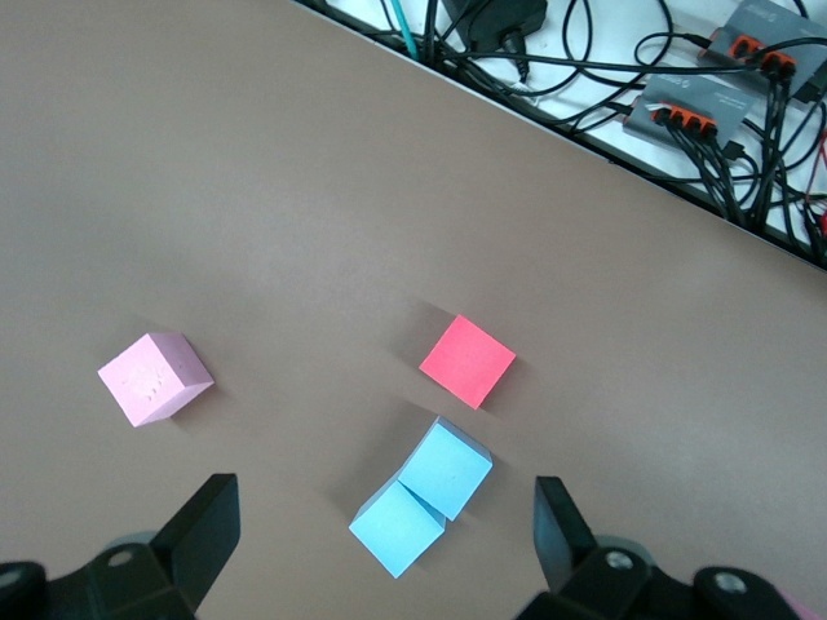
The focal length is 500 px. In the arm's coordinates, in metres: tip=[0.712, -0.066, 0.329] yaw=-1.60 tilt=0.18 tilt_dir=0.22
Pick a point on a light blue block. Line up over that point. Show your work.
Light blue block: at (446, 468)
Spot straight below the gripper: (424, 407)
Gap right in the image ~ 0.020 m
Gap up in the image ~ -0.046 m
Image right, in the arm's axes = (cos(yaw), sin(yaw)) = (cos(-1.60), sin(-1.60)) = (-0.029, -1.000)
Image up, in the arm's axes = (-sin(yaw), cos(yaw)) = (1.000, -0.029)
Move = gap right * image right + gap up * image up = 0.020 * (-0.029, -1.000) + (-0.046) * (1.000, -0.029) = (-0.047, -0.019) m
Goal = tip + move = (0.712, -0.066) + (-0.047, -0.019) = (0.665, -0.085) m
Distance to move = sqrt((-0.047)**2 + (-0.019)**2) = 0.051 m
Lined up already (within 0.02 m)? 0.051 >= 0.02, so no
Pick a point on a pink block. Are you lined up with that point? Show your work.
Pink block: at (159, 373)
Spot straight below the gripper: (424, 407)
Gap right in the image ~ -0.237 m
Gap up in the image ~ 0.039 m
Image right, in the arm's axes = (cos(yaw), sin(yaw)) = (cos(-1.60), sin(-1.60)) = (-0.029, -1.000)
Image up, in the arm's axes = (-sin(yaw), cos(yaw)) = (1.000, -0.029)
Move = gap right * image right + gap up * image up = -0.237 * (-0.029, -1.000) + 0.039 * (1.000, -0.029) = (0.046, 0.236) m
Goal = tip + move = (0.712, -0.066) + (0.046, 0.236) = (0.758, 0.170) m
Distance to move = sqrt(0.046**2 + 0.236**2) = 0.240 m
Lined up (within 0.02 m)? 0.240 >= 0.02, so no
